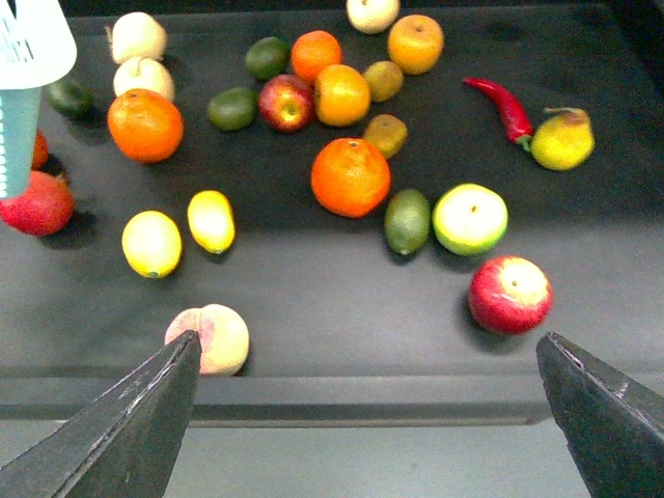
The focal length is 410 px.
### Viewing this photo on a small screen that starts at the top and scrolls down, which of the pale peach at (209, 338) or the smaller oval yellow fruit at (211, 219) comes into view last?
the pale peach

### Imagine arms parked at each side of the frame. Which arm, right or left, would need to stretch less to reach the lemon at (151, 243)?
left

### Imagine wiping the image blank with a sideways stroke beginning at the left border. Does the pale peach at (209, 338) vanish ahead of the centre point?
yes

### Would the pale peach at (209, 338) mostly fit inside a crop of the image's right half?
no

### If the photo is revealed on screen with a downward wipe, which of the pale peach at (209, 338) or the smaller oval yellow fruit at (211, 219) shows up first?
the smaller oval yellow fruit

